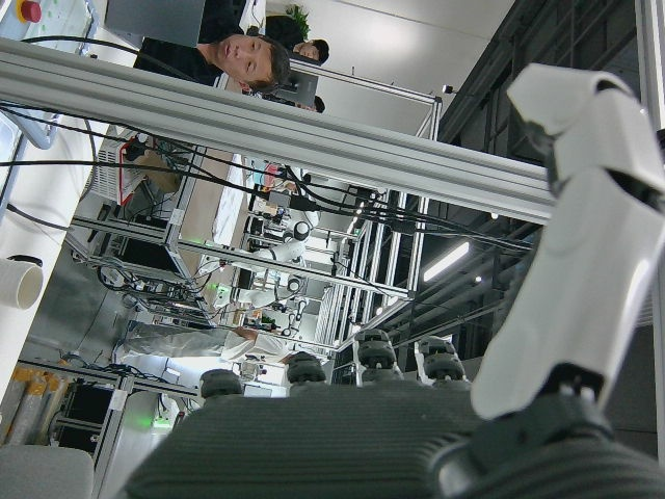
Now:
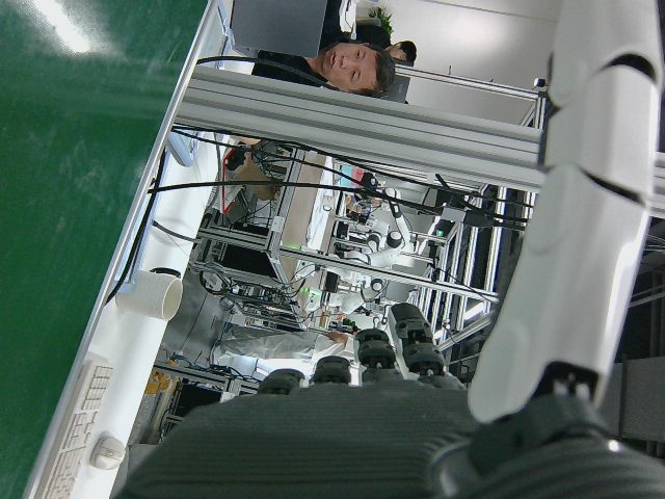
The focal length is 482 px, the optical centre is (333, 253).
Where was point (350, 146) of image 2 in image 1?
[176, 129]
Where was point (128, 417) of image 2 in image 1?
out of view
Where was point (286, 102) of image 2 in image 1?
[113, 83]
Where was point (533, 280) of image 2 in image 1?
moved
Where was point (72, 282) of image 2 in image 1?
out of view
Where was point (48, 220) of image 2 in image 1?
out of view
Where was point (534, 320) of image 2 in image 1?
moved
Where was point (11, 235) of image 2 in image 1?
out of view
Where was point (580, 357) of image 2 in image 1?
moved
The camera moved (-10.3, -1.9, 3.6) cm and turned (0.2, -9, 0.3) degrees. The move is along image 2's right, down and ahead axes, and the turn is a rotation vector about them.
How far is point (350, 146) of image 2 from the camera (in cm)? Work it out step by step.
In image 1: (176, 129)
Lens distortion: small
Corrected for the turn = (176, 129) rotated by (-0.2, 9, -0.3) degrees = (256, 136)
Shift in x = 256 - 350 = -94 px
Pixels from centre = 256 - 333 = -77 px
Depth = (focal length · move right - pixels from centre · move ahead) / shift = (482 · (-10.3) - (-77) · 3.6) / (-94) = (-4964.6 - (-277.2)) / (-94) = -4687.4 / (-94) = 49.9 cm
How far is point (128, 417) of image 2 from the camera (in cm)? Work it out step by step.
In image 1: out of view, so can't triangulate
Depth ≈ 104.9 cm
